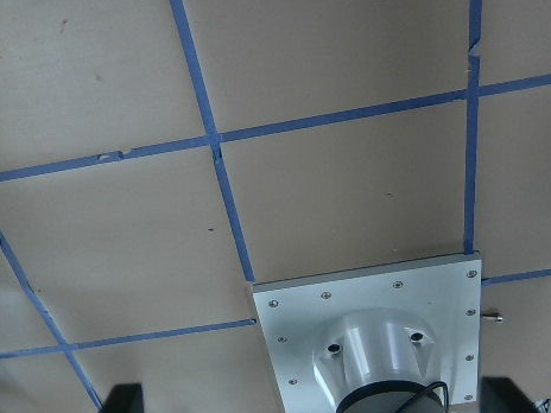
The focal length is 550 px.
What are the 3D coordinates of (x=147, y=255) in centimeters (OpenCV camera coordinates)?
(-13.7, 5.3, 59.2)

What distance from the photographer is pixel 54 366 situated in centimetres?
69.5

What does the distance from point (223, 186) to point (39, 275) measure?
237 millimetres

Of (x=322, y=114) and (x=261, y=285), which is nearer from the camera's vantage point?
(x=322, y=114)

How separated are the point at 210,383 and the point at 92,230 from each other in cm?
27.8

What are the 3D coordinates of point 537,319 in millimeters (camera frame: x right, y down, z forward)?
(313, 136, 669)

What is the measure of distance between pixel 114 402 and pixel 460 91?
43.6cm

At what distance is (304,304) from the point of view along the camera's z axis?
2.051 ft

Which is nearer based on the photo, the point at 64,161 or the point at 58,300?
the point at 64,161

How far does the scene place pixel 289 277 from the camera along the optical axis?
615mm

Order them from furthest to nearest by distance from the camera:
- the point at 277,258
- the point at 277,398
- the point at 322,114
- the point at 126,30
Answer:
the point at 277,398, the point at 277,258, the point at 322,114, the point at 126,30

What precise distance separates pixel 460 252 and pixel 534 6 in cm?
26.2

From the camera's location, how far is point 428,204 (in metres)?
0.562

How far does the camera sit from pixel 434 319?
648 mm

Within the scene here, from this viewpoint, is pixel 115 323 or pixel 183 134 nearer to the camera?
pixel 183 134

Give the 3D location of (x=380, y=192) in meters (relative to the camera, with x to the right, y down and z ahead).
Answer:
(0.105, -0.014, 0.552)

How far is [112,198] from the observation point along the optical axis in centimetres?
54.7

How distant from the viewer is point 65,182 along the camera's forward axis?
0.534m

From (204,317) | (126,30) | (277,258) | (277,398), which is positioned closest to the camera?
(126,30)

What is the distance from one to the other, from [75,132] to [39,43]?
8.5 centimetres

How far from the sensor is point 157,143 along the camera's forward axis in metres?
0.511

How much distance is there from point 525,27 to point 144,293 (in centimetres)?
46.4

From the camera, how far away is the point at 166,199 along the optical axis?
1.803 ft
